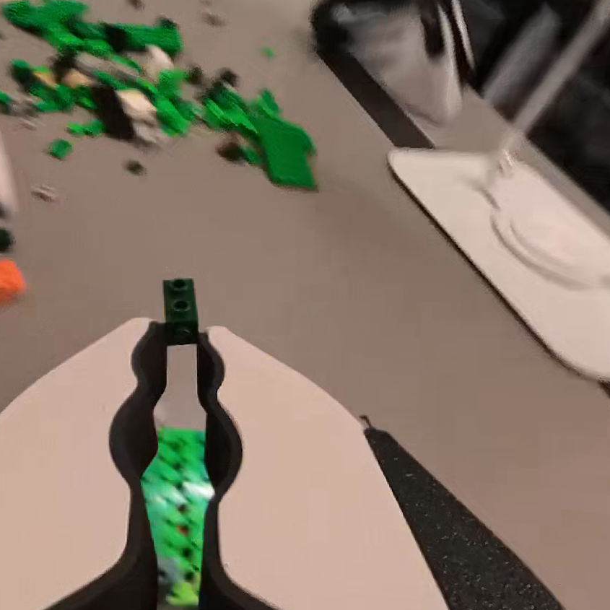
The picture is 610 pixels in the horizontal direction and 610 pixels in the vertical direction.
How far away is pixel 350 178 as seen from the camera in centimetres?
45.0

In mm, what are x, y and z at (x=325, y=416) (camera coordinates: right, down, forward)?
(3, 19, 99)

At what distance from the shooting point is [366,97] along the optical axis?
576 millimetres

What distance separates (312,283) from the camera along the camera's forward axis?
1.120 ft

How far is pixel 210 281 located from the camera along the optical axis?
12.05 inches

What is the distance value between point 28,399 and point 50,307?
17.0cm

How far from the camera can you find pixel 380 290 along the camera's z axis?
364 millimetres

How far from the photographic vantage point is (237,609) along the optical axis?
65 mm

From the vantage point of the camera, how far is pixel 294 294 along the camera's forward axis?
12.86 inches

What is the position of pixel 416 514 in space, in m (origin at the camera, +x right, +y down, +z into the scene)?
(0.015, 0.029, 0.082)

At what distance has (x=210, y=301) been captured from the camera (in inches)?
11.57

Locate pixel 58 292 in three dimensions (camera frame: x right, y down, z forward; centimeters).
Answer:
(-11.4, -0.6, 25.5)

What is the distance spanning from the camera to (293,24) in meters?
0.639
